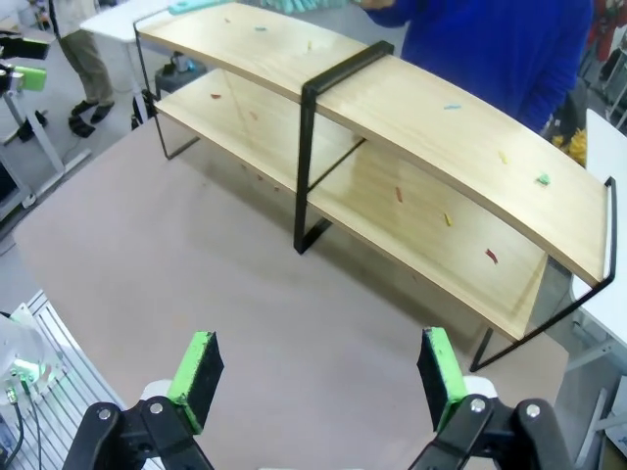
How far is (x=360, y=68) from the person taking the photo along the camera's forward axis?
43.5 centimetres

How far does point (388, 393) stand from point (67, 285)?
65.5 centimetres

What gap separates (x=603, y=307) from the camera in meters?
0.674

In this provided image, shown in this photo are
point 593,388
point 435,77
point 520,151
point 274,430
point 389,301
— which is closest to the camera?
point 520,151

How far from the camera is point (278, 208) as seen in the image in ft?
2.413

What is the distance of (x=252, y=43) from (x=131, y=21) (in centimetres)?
135.1

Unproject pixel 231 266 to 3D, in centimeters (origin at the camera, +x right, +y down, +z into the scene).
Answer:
(-15.4, 4.5, 65.4)

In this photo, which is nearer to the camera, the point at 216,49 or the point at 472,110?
the point at 472,110

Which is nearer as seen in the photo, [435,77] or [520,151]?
[520,151]

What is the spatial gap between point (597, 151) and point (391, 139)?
123.8 cm

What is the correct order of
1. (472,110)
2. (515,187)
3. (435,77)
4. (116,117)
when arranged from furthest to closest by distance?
(116,117) → (435,77) → (472,110) → (515,187)

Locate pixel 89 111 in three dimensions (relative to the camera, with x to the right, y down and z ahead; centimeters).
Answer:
(-173.9, -102.5, 222.4)

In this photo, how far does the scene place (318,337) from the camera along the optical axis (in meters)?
0.594

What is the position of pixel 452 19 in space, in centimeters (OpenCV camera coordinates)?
(30.3, -48.9, 62.1)

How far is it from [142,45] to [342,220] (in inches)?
126.41

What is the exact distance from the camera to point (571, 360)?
92.9 cm

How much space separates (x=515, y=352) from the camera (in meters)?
0.591

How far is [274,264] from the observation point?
2.177 feet

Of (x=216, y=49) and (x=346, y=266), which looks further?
(x=346, y=266)

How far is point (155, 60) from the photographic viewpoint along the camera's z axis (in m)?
2.473

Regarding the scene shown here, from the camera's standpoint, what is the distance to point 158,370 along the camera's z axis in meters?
0.538

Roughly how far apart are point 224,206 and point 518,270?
57.9 cm

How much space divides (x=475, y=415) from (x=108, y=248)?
0.742 metres
